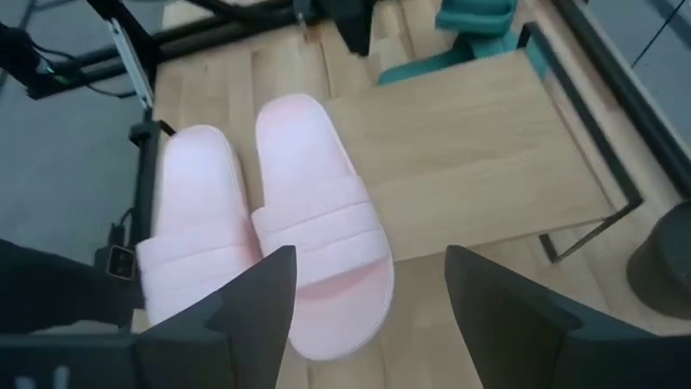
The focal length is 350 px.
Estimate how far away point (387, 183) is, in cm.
34.1
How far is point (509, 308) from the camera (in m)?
0.07
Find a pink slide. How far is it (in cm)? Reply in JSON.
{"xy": [317, 215], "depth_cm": 27.3}
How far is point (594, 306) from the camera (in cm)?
39.0
